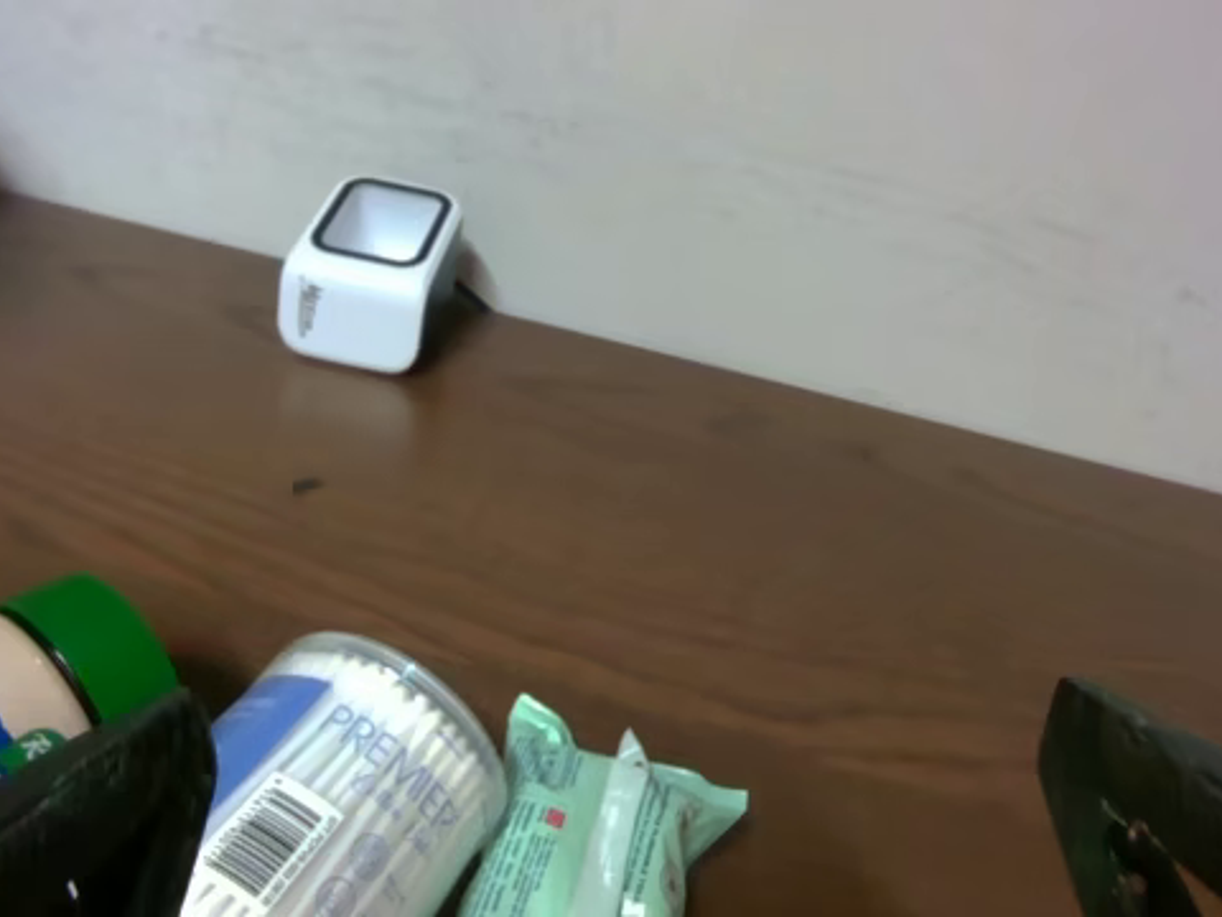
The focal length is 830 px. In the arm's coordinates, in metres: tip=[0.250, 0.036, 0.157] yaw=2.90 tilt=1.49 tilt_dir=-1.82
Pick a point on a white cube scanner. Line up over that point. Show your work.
White cube scanner: pixel (370, 271)
Going straight down, the gripper lands: below the image
Gap right in the image ≈ -0.136 m
Gap up in the image ≈ 0.414 m
Image right, in the arm's axes = (cos(yaw), sin(yaw)) = (cos(2.90), sin(2.90)) = (-0.971, 0.239)
Image up, in the arm's axes = (-sin(yaw), cos(yaw)) = (-0.239, -0.971)
Move = gap right × image right + gap up × image up = -0.136 × (-0.971, 0.239) + 0.414 × (-0.239, -0.971) = (0.033, -0.434) m
New position = tip + move = (0.250, 0.036) + (0.033, -0.434) = (0.283, -0.398) m
Distance to move = √(0.033² + (-0.434)²) = 0.435 m
Already lined up (within 0.02 m)? 0.435 ≥ 0.02, so no
